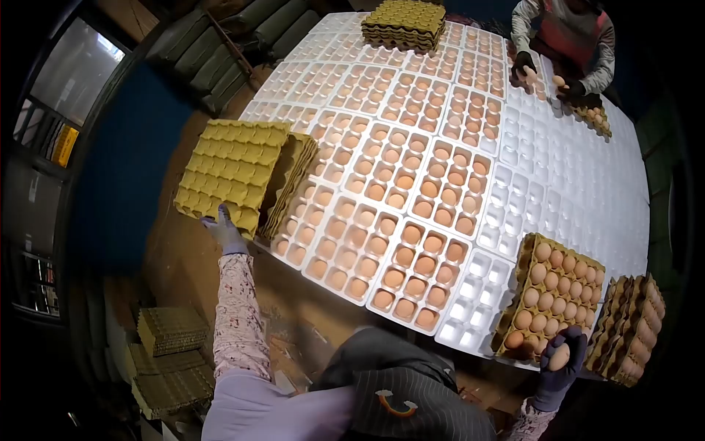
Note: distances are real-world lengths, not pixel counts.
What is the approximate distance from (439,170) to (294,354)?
1.472 m

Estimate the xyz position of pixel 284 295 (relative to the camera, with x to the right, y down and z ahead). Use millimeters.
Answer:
(-468, 521, 1446)

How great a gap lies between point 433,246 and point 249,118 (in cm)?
79.1

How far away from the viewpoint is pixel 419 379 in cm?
28.2

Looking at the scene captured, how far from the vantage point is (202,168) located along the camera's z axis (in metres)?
0.497

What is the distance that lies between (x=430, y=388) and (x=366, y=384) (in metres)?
0.135

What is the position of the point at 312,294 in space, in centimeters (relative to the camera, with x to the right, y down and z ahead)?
(-26.2, 49.2, 141.9)

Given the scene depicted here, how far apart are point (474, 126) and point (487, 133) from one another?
43 millimetres

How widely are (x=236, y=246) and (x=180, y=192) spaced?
0.956 feet

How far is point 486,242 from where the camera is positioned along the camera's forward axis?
50.7 cm

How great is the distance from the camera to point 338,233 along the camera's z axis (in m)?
0.594

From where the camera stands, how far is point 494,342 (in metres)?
0.391

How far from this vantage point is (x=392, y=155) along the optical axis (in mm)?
610

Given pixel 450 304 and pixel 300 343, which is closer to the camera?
pixel 450 304

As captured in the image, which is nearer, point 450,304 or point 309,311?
point 450,304

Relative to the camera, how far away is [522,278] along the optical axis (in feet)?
1.306

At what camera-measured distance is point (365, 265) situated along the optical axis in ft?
1.906

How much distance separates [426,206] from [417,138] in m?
0.203

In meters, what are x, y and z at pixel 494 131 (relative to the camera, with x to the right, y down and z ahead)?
(0.436, -0.267, 0.547)

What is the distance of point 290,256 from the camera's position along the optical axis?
1.986 feet
